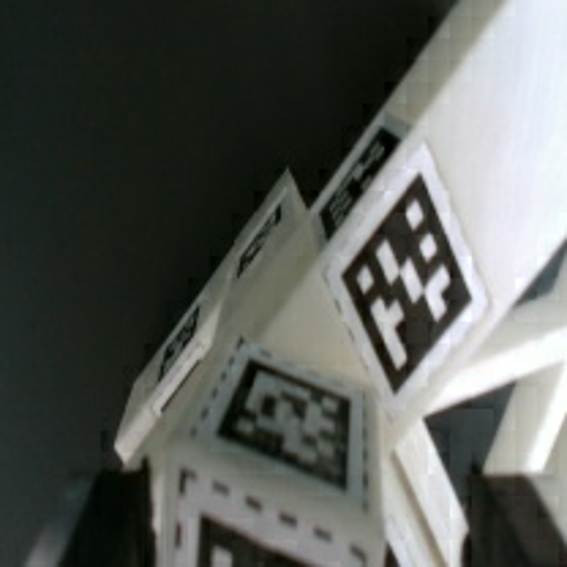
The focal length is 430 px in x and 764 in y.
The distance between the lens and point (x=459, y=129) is 3 inches.
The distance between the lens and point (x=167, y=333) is 8 inches.
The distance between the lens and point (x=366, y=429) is 3 inches.
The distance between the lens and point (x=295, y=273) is 4 inches.
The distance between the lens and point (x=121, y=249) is 8 inches.
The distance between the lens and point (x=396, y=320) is 4 inches.
